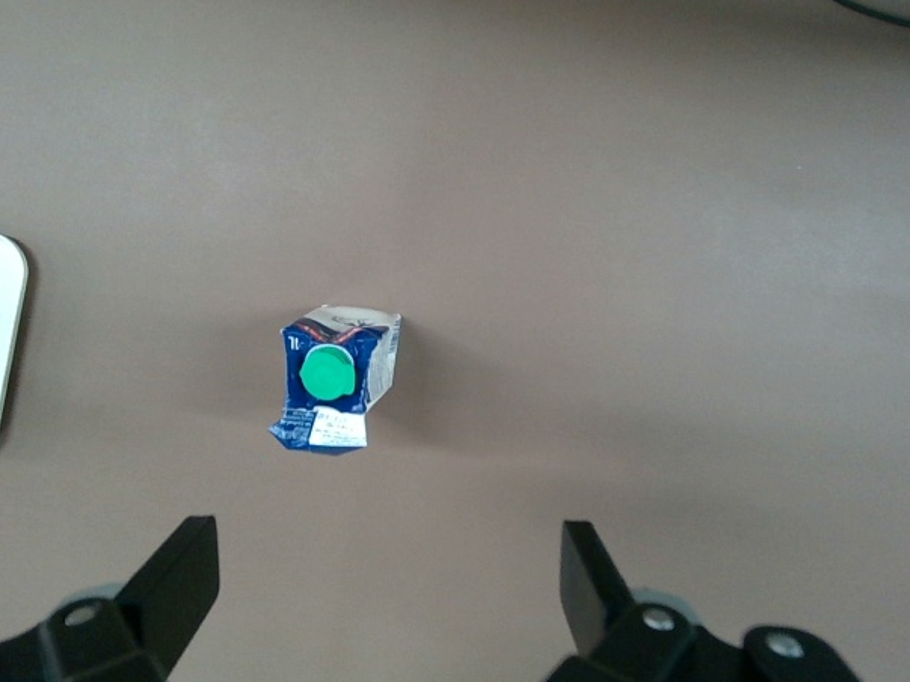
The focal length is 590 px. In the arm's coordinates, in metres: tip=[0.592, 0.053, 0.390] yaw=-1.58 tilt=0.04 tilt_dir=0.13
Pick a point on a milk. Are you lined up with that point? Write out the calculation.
Milk: at (337, 382)
Going straight down, the gripper lands at: (421, 356)
Gap right in the image ~ -0.048 m
Gap up in the image ~ 0.010 m, ignoring height (the point only appears below the landing spot because of the viewpoint)
Image right, in the arm's axes = (cos(yaw), sin(yaw)) = (cos(-1.58), sin(-1.58)) = (-0.009, -1.000)
Image up, in the arm's axes = (-sin(yaw), cos(yaw)) = (1.000, -0.009)
Move = gap right * image right + gap up * image up = -0.048 * (-0.009, -1.000) + 0.010 * (1.000, -0.009) = (0.010, 0.048) m
Target = tip + move = (0.592, 0.053) + (0.010, 0.048) = (0.602, 0.101) m
Distance to move = sqrt(0.010**2 + 0.048**2) = 0.049 m
Lined up (within 0.02 m)? 0.049 >= 0.02, so no
